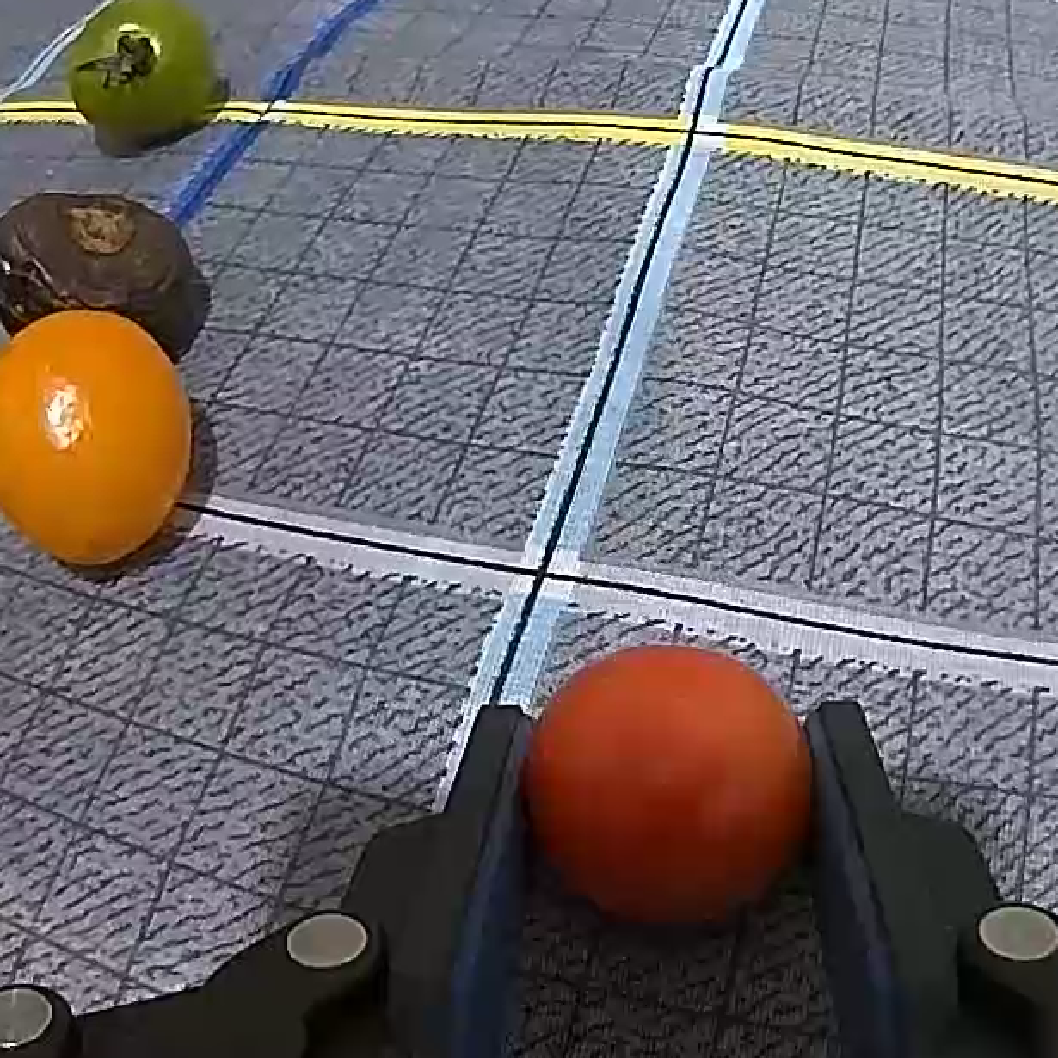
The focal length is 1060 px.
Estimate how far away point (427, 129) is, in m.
0.223
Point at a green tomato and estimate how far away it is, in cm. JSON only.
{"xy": [140, 62], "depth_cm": 20.7}
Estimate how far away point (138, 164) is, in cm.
22.2
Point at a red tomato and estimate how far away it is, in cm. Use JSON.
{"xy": [666, 761], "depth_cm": 10.2}
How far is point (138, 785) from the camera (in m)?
0.127
